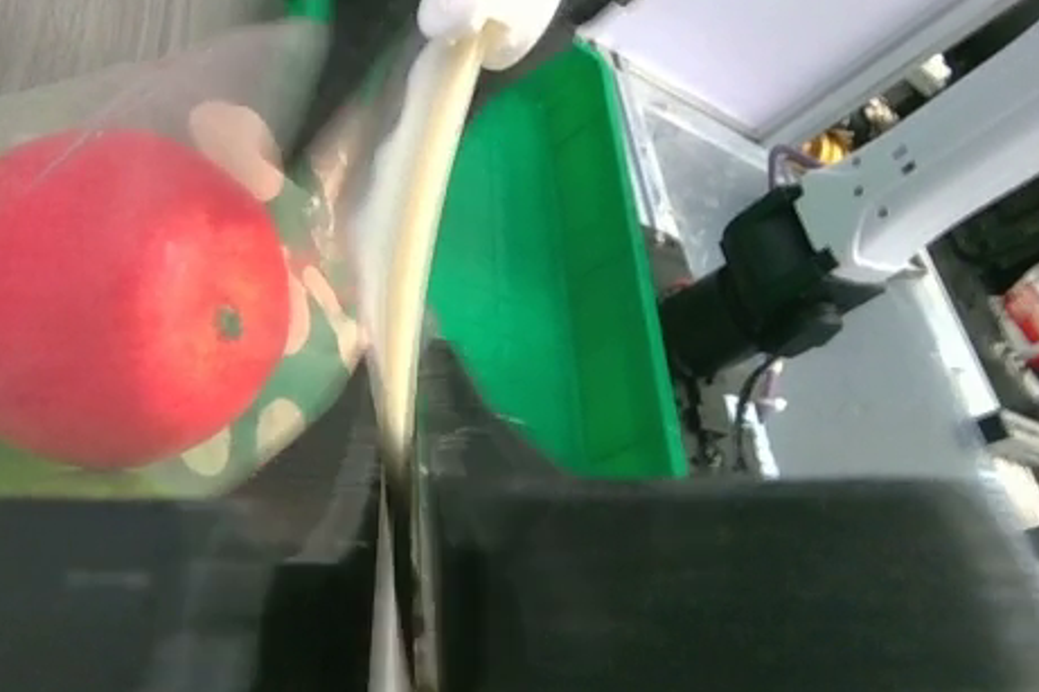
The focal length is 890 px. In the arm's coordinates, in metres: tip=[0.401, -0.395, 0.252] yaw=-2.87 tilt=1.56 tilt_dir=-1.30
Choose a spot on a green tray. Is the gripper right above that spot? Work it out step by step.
Green tray: pixel (542, 287)
Going straight down, the gripper lands at: (44, 652)
Gap right in the picture: about 0.247 m
Gap up in the picture: about 0.255 m
Picture right, in the arm's axes = (cos(yaw), sin(yaw)) = (cos(-2.87), sin(-2.87)) = (-0.963, -0.268)
Picture up, in the arm's axes = (-sin(yaw), cos(yaw)) = (0.268, -0.963)
Move = gap right * picture right + gap up * picture up = 0.247 * (-0.963, -0.268) + 0.255 * (0.268, -0.963) = (-0.170, -0.312) m
Goal = tip + move = (0.401, -0.395) + (-0.170, -0.312) = (0.231, -0.707) m
Length of the move = sqrt((-0.170)^2 + (-0.312)^2) = 0.355 m
Lined up (within 0.02 m)? 0.355 >= 0.02, so no
